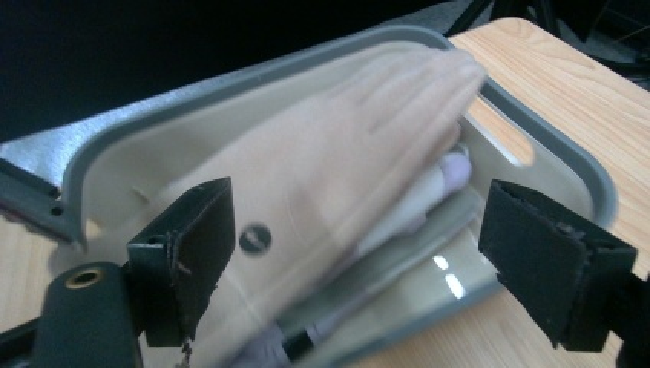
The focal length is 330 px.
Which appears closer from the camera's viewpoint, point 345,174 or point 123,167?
point 345,174

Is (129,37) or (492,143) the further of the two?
(129,37)

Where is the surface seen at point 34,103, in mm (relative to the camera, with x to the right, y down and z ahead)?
(-847, -234, 966)

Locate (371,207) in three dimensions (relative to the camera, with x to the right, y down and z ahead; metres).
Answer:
(0.023, 0.012, 0.160)

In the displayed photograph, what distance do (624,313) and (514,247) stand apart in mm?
23

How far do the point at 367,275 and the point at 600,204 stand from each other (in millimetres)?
125

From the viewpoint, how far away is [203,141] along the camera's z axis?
0.822 ft

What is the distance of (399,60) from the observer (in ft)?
0.634

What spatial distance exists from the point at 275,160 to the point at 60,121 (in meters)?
1.194

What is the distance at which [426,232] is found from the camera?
22.2 cm

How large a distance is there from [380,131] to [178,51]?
3.388 ft

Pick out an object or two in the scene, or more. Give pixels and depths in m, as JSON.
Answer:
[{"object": "glove", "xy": [322, 177], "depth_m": 0.166}, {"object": "dark button", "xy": [255, 236], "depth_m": 0.153}]

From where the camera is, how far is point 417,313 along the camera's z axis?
0.707 feet

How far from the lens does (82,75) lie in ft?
3.144

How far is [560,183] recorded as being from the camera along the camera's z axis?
18.2cm

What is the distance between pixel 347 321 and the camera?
8.48 inches

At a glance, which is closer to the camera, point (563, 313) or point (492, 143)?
point (563, 313)

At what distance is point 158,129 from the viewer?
0.232 m
